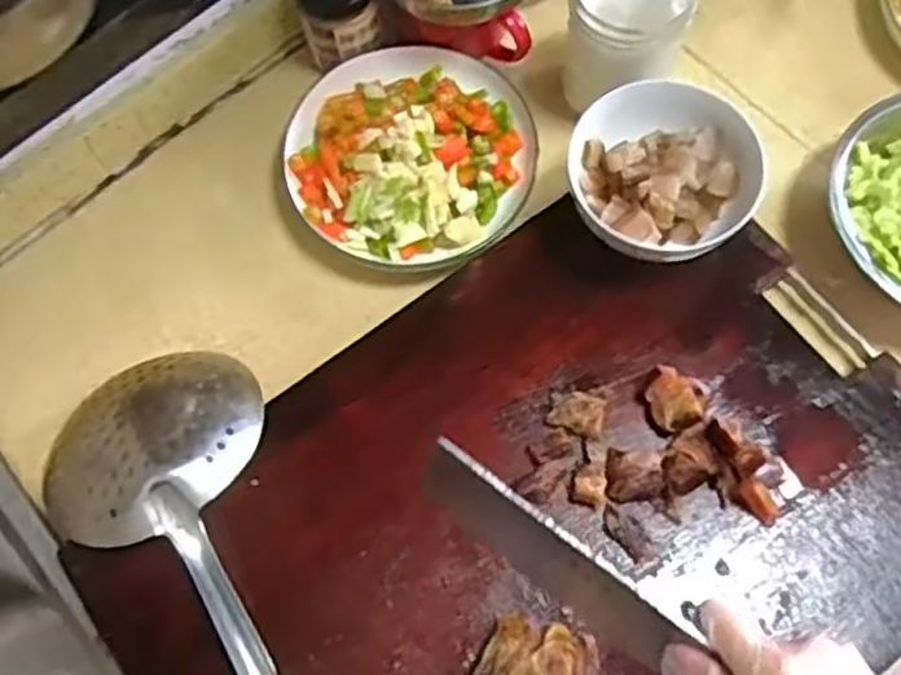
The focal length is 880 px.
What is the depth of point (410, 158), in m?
0.610
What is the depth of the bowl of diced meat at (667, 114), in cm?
57.7
